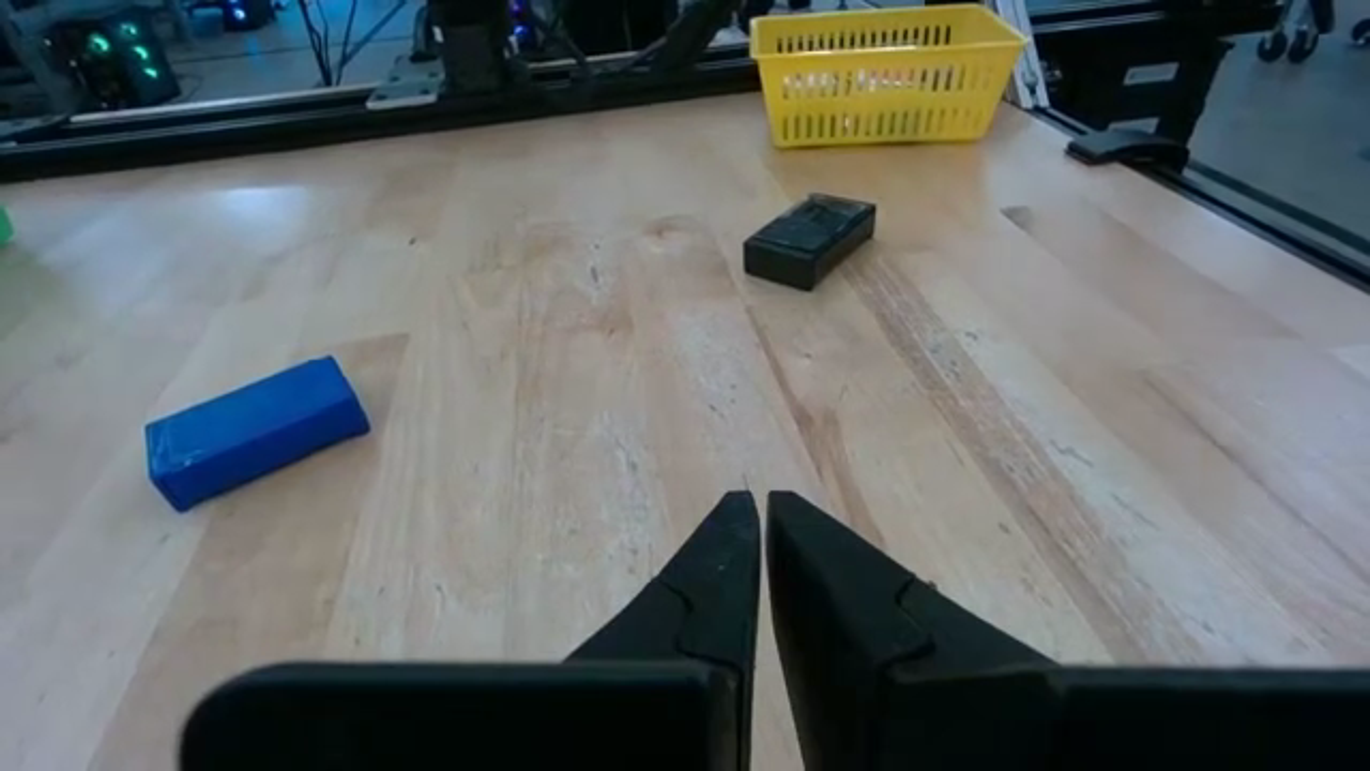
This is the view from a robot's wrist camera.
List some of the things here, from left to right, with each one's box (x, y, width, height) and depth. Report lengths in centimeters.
1. black box: [47, 6, 133, 103], 348.7 cm
2. blue block: [146, 358, 224, 154], 21.5 cm
3. black box: [745, 193, 131, 98], 29.3 cm
4. yellow plastic basket: [751, 4, 274, 144], 38.6 cm

